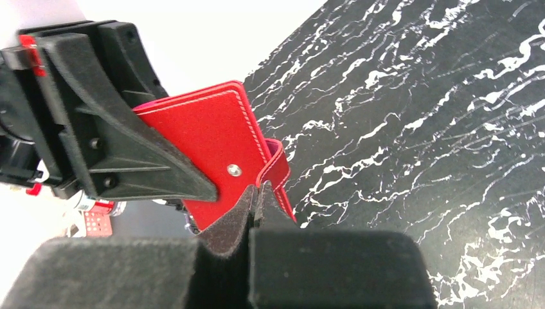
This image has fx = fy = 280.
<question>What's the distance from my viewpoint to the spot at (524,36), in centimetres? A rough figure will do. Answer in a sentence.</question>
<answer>The spot at (524,36) lies at roughly 42 cm from the camera.</answer>
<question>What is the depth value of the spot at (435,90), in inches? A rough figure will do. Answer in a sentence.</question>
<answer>The spot at (435,90) lies at roughly 18 in from the camera.</answer>
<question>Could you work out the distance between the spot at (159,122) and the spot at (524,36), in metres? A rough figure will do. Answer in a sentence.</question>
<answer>The estimated distance from the spot at (524,36) to the spot at (159,122) is 0.54 m.</answer>
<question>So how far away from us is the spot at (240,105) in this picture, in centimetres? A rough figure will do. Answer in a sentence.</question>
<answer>Looking through the camera, the spot at (240,105) is about 15 cm away.</answer>
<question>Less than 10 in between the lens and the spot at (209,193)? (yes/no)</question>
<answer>yes</answer>
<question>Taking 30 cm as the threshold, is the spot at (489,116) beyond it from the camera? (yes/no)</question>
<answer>yes</answer>
